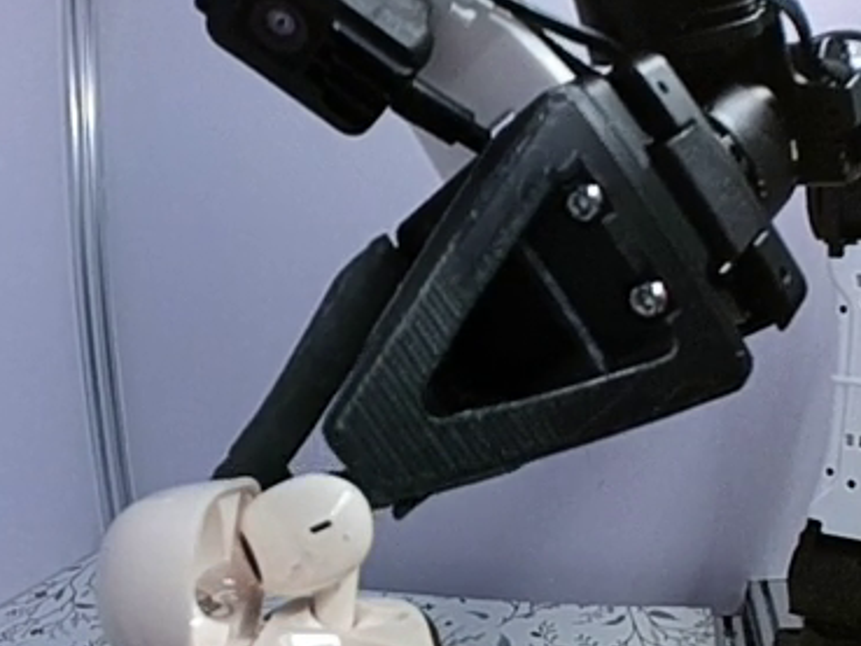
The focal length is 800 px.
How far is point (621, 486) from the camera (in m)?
0.735
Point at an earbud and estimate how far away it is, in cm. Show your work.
Location: (309, 528)
Opposite edges: (241, 532), (362, 559)
Size in the image = √((362 - 241)² + (559 - 532)²) = 124 px
Physical size ≈ 1.5 cm
Distance = focal length × physical size / size in the image = 800 × 1.5 / 124 = 9.7 cm
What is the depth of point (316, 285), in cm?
83.2
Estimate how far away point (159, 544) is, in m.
0.076
